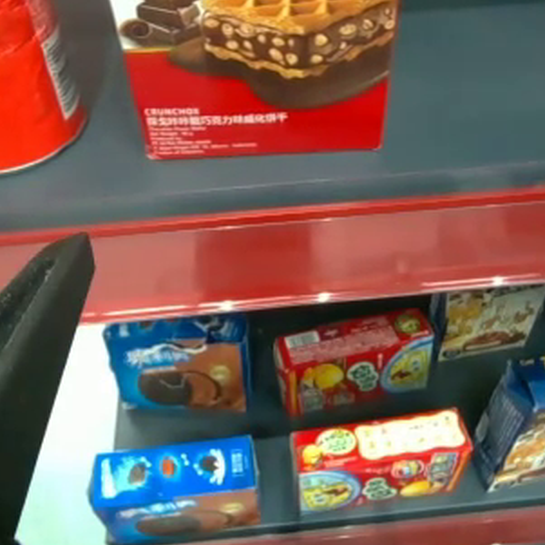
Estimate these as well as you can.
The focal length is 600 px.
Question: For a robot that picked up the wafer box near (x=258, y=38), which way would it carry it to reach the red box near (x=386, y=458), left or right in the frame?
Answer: Right

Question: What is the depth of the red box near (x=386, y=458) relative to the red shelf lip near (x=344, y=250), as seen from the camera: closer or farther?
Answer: Farther

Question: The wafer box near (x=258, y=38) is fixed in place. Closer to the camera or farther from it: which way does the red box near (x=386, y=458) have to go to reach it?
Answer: Closer

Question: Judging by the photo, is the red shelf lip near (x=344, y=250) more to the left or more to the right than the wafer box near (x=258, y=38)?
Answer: Right

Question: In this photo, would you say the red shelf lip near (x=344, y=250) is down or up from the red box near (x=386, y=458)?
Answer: Up

